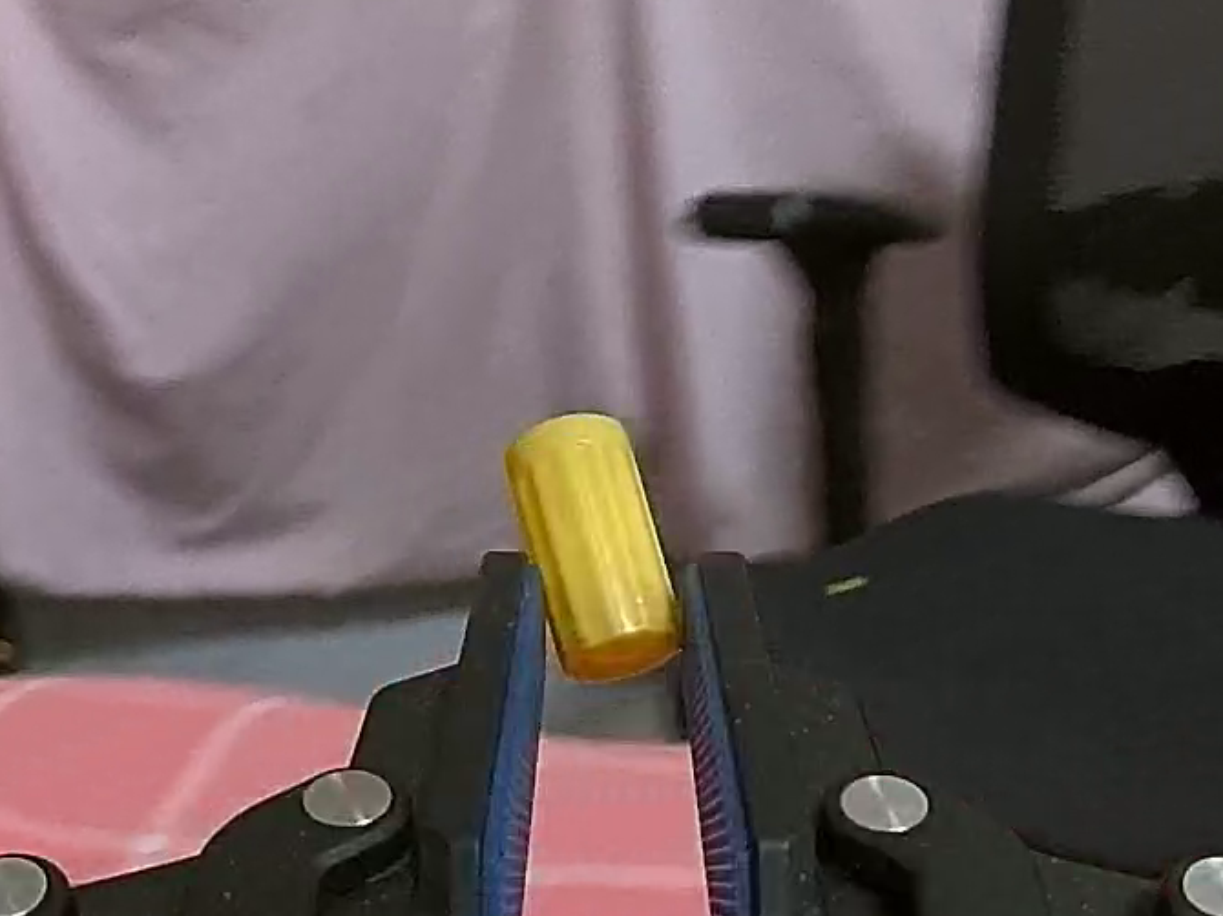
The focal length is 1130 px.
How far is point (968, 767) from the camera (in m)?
0.416
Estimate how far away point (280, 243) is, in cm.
108.4
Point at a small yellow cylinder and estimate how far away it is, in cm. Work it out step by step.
Position in the image: (581, 495)
Endpoints: (558, 418), (629, 675)
Size in the image = √((629 − 558)² + (675 − 418)²) = 267 px
Actual size ≈ 3.2 cm
Distance = focal length × actual size / size in the image = 1130 × 3.2 / 267 = 13.5 cm
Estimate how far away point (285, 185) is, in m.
1.083
